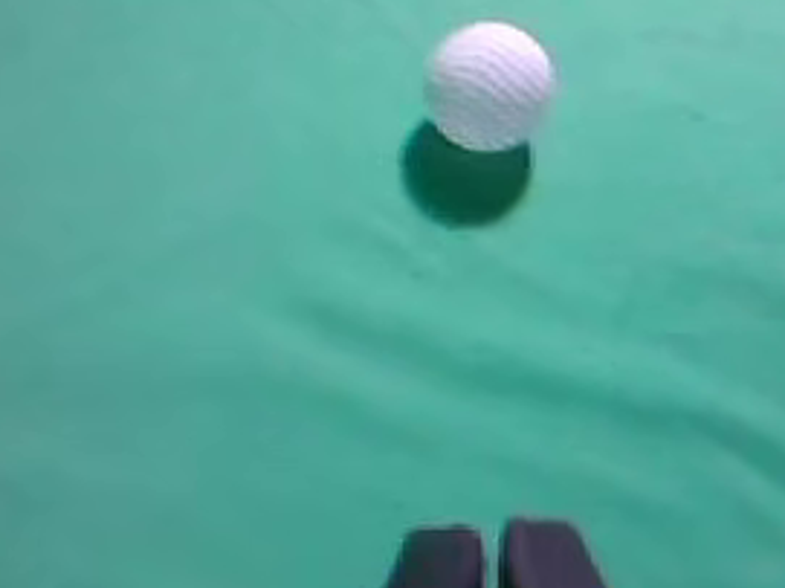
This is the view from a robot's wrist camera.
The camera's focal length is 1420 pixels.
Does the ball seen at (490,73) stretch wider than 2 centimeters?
yes
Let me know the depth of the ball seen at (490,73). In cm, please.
It's roughly 41.6 centimeters from the lens.
